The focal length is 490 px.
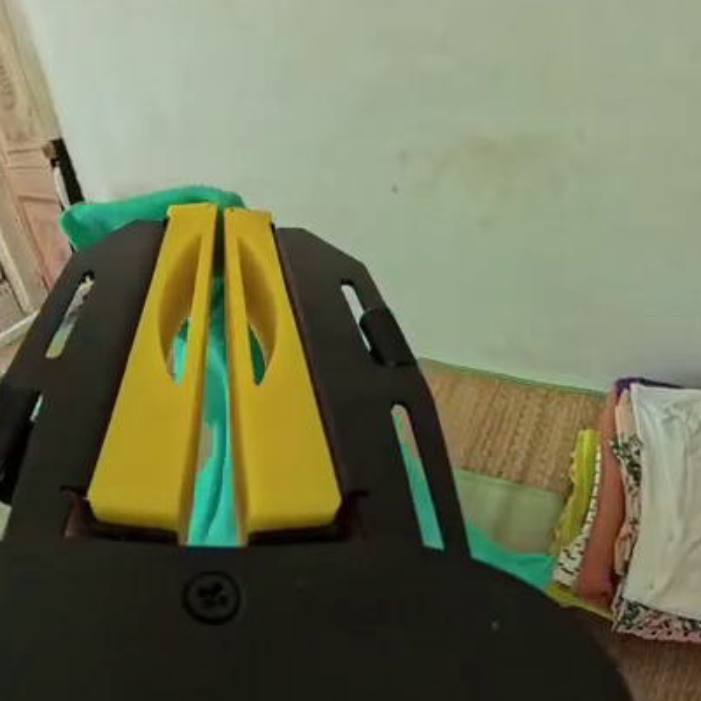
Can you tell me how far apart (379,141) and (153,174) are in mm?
638

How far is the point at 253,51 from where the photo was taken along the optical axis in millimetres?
780

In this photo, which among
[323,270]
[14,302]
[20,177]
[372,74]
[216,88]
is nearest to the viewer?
[323,270]

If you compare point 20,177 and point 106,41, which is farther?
point 20,177

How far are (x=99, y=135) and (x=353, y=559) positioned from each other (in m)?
1.392

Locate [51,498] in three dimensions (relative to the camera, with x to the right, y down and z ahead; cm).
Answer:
(-3.8, 2.2, 5.8)

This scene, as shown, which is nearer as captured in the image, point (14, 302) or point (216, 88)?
point (216, 88)

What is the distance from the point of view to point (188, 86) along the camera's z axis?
2.924ft

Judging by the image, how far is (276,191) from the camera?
965 mm

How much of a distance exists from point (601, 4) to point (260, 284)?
707mm

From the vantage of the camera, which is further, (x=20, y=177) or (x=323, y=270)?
(x=20, y=177)

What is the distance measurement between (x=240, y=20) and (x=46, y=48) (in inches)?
29.53

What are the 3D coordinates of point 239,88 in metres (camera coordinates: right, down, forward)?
(-0.202, -0.507, 0.847)

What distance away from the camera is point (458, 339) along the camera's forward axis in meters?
0.980

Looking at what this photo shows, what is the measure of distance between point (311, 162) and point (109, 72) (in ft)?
1.992

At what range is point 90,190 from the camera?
1.292m

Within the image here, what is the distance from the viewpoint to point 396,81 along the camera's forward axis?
716 millimetres

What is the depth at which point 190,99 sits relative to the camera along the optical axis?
915mm

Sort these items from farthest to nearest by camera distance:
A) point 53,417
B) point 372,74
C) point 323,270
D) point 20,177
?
point 20,177
point 372,74
point 323,270
point 53,417

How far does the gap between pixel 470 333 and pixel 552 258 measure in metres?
0.227

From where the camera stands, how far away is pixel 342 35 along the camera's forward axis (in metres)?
0.699

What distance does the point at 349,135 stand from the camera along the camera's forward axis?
81.5cm

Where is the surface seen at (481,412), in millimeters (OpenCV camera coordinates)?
(246, 121, 943)
